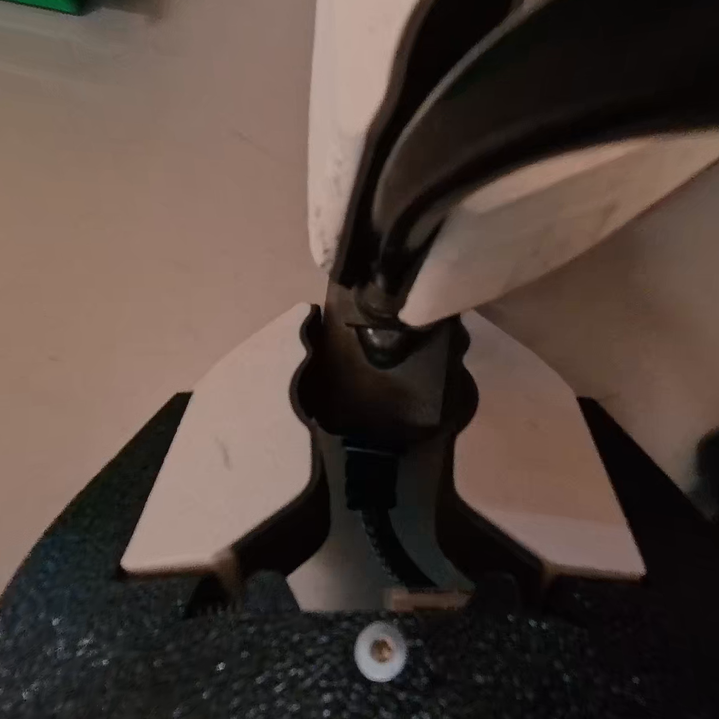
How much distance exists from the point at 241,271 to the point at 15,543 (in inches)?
4.78

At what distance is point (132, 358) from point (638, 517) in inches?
6.16

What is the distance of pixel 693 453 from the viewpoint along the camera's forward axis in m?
0.143

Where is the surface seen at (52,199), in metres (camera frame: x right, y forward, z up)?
(-0.110, 0.164, 0.058)

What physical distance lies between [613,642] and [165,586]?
58 millimetres

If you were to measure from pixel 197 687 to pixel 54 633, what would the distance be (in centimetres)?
2.2

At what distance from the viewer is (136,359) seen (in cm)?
16.0

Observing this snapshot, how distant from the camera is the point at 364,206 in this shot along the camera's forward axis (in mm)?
62

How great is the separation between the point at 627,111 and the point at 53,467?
18.9 cm

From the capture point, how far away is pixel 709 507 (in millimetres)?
141

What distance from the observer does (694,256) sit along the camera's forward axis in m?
0.145

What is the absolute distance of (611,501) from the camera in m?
0.069

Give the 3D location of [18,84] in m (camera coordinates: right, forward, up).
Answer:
(-0.124, 0.167, 0.102)

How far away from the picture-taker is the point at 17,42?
0.167 m

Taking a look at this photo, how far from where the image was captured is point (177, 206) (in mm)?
161

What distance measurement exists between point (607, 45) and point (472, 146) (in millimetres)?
13

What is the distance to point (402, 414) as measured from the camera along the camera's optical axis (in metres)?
0.117

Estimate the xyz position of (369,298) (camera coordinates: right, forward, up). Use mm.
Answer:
(2, 82, 12)
